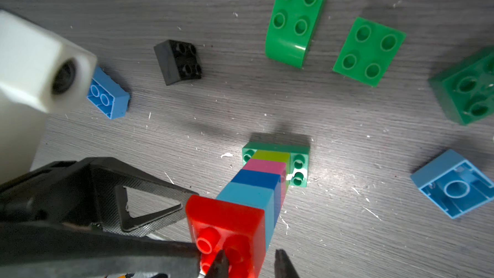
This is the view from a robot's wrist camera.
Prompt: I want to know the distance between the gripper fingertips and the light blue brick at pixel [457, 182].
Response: Approx. 15.1 centimetres

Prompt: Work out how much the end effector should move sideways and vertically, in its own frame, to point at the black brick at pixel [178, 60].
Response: 7.0 centimetres left, 8.2 centimetres up

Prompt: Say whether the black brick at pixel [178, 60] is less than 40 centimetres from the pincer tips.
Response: Yes

